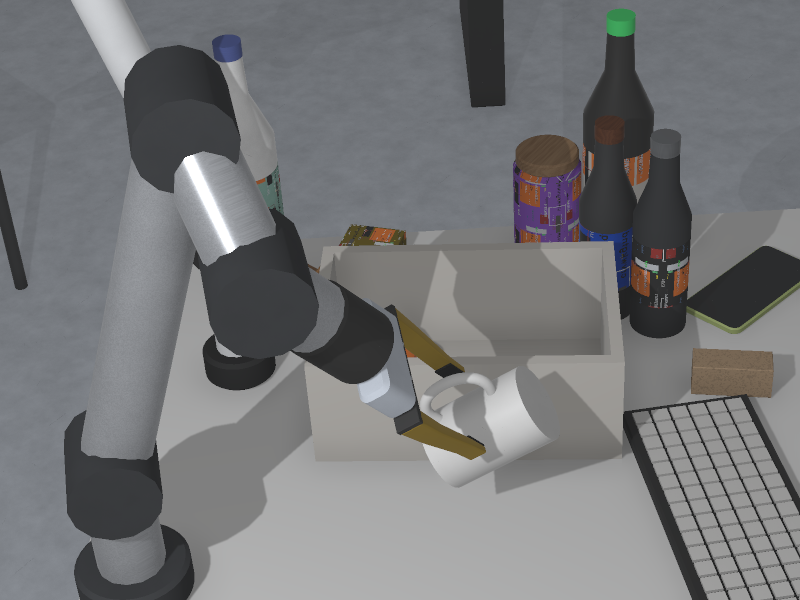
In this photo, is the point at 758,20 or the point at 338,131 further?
the point at 758,20

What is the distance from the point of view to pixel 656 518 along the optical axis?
1506 millimetres

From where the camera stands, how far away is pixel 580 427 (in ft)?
5.10

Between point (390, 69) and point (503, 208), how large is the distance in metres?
0.73

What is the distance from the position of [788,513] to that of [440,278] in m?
0.43

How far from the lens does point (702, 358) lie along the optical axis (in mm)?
1635

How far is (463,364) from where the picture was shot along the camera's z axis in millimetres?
1515

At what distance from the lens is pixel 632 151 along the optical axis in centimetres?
173.1

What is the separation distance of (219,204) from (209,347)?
1.766 feet

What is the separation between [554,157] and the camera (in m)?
1.77

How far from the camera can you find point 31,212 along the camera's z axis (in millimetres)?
3764

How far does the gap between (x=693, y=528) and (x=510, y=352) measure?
0.33 metres

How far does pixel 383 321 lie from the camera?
1.29 meters

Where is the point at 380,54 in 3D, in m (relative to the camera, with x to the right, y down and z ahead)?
(-0.052, -0.651, 4.295)

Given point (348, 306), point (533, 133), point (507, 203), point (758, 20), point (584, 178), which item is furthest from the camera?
point (758, 20)

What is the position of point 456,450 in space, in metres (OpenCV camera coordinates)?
(0.048, 0.129, 1.383)

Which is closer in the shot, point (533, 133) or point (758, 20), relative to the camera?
point (533, 133)
